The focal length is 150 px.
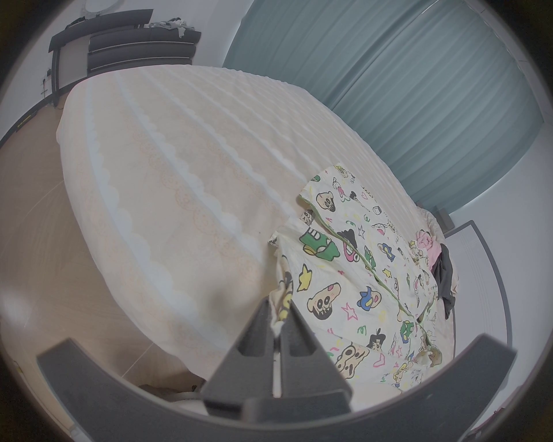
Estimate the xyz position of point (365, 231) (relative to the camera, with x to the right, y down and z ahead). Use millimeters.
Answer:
(168, 19, 254)

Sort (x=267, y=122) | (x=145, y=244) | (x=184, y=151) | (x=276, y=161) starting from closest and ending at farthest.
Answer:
1. (x=145, y=244)
2. (x=184, y=151)
3. (x=276, y=161)
4. (x=267, y=122)

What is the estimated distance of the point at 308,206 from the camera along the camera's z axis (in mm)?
212

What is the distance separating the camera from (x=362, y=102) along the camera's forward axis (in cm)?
100.6

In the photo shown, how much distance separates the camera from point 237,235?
13.9 cm

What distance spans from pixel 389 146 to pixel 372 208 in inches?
52.27

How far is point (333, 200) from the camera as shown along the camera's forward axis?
0.256m

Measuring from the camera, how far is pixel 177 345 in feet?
0.249

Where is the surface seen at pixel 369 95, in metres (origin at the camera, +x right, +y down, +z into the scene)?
(0.831, -1.115, 0.939)

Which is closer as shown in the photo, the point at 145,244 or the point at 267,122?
the point at 145,244

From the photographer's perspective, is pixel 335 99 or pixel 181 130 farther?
pixel 335 99

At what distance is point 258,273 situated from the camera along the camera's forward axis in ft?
0.426

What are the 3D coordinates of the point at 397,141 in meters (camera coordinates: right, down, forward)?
(1.134, -0.735, 1.044)

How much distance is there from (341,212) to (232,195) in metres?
0.186

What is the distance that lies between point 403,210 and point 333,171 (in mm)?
571

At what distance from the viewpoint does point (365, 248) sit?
8.69 inches

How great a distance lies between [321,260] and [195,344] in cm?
13.6

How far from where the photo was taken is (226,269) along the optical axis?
0.119m

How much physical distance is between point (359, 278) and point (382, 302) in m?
0.075

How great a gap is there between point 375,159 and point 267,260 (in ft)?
3.296

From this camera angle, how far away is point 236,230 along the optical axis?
140 millimetres

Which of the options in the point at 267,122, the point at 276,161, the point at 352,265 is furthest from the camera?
the point at 267,122

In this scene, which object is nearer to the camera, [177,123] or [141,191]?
[141,191]
